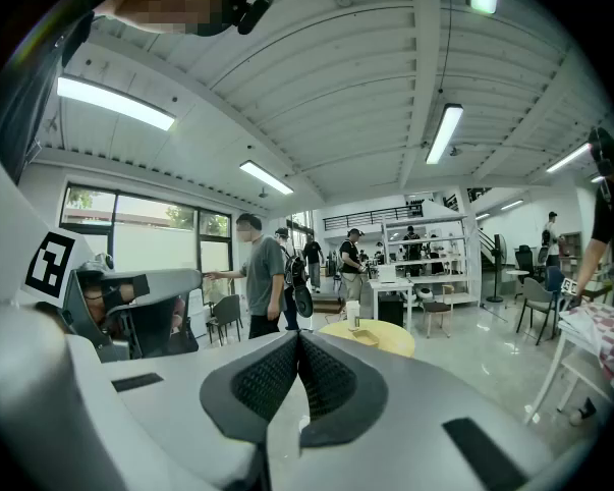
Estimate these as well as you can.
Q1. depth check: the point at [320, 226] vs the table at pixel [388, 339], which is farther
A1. The point at [320, 226].

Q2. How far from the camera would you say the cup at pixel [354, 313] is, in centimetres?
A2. 92.4 cm.

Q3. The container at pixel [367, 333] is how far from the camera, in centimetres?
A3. 85.8 cm.

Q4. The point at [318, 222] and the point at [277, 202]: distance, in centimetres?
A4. 310.7 cm.

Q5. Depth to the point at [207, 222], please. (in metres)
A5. 3.170 m.

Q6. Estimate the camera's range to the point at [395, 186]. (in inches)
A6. 133.9 in.

